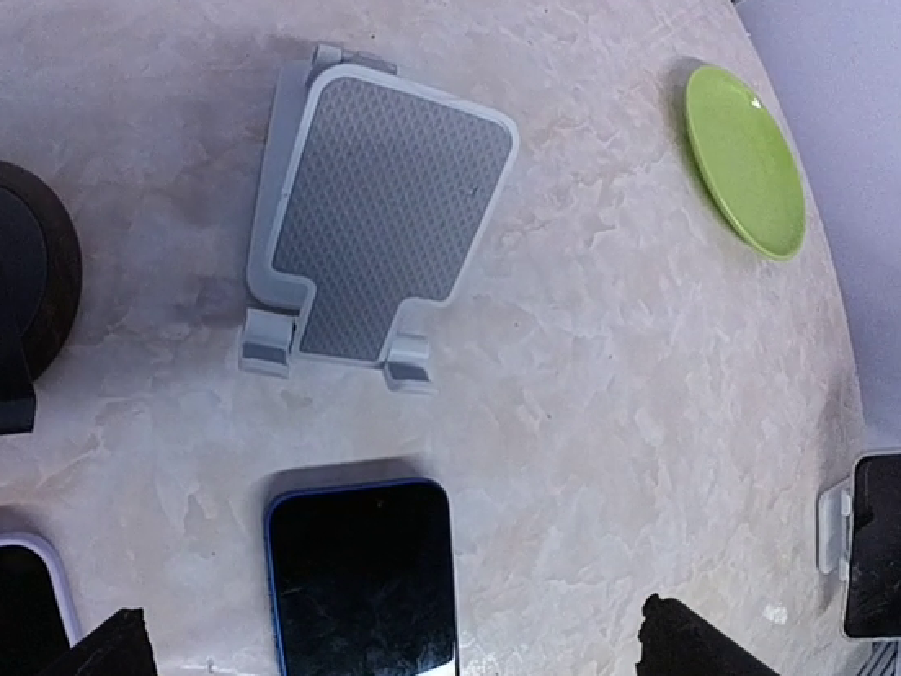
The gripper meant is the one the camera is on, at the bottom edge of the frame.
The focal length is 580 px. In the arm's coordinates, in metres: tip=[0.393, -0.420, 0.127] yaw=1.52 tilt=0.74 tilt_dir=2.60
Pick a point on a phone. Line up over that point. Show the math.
Phone: pixel (361, 557)
Spot straight below the gripper: (274, 557)
Offset right in the picture ≈ 0.032 m
Offset up in the picture ≈ -0.001 m
Picture right, in the arm's axes = (cos(yaw), sin(yaw)) = (cos(1.52), sin(1.52)) = (0.051, 0.999)
Picture up, in the arm's axes = (-sin(yaw), cos(yaw)) = (-0.999, 0.051)
Move = offset right × picture right + offset up × picture up = 0.032 × (0.051, 0.999) + (-0.001) × (-0.999, 0.051) = (0.003, 0.032) m
New position = tip + move = (0.393, -0.420) + (0.003, 0.032) = (0.396, -0.388) m
Length of the move = √(0.003² + 0.032²) = 0.032 m
Lined up before moving (within 0.02 m)? 0.032 ≥ 0.02, so no
